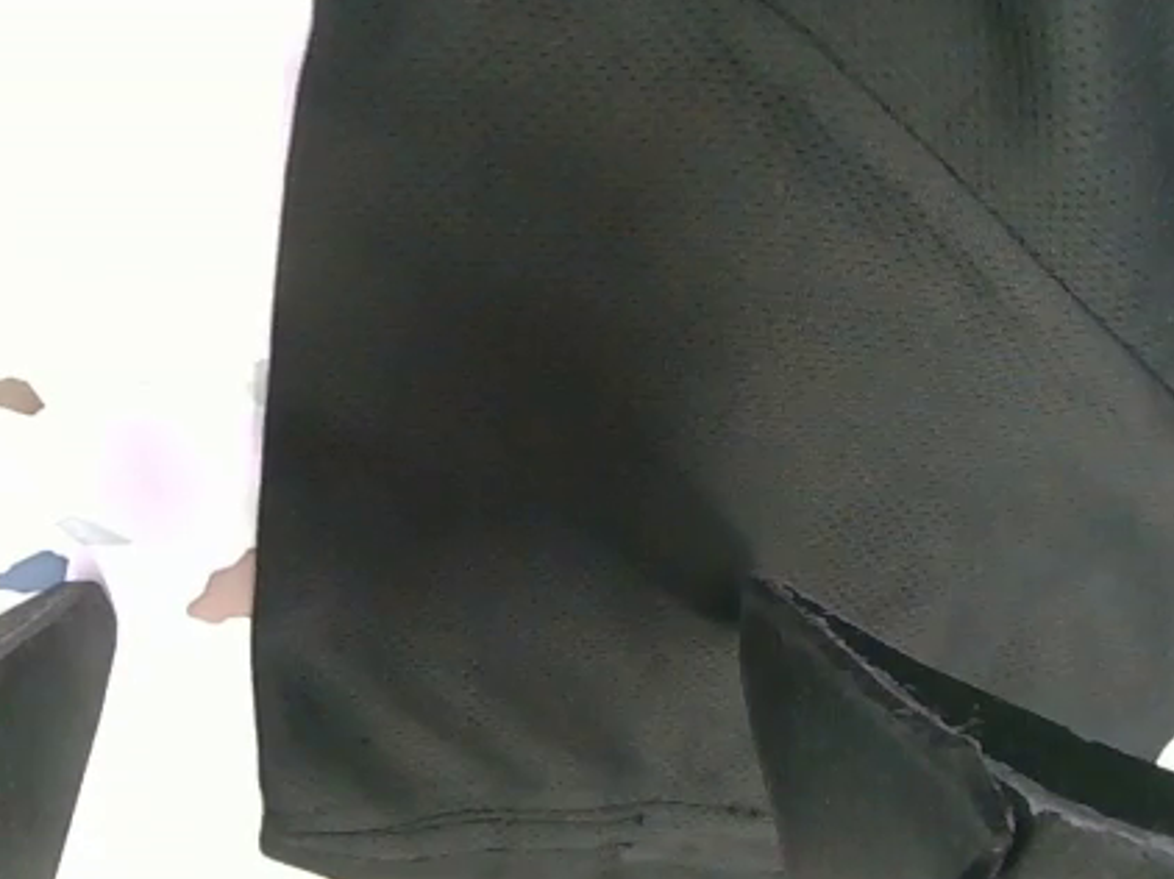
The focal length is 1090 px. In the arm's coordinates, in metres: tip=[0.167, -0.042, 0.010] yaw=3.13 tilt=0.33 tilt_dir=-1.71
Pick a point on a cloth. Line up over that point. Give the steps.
Cloth: pixel (816, 165)
Going straight down, the gripper lands at: (419, 586)
Offset right in the image ≈ 0.046 m
Offset up in the image ≈ 0.060 m
Image right, in the arm's axes = (cos(yaw), sin(yaw)) = (cos(3.13), sin(3.13)) = (-1.000, 0.012)
Image up, in the arm's axes = (-sin(yaw), cos(yaw)) = (-0.012, -1.000)
Move = offset right × image right + offset up × image up = 0.046 × (-1.000, 0.012) + 0.060 × (-0.012, -1.000) = (-0.047, -0.059) m
Goal = tip + move = (0.167, -0.042) + (-0.047, -0.059) = (0.120, -0.101) m
Distance to move = √((-0.047)² + (-0.059)²) = 0.075 m
Already lined up (within 0.02 m)? 0.075 ≥ 0.02, so no
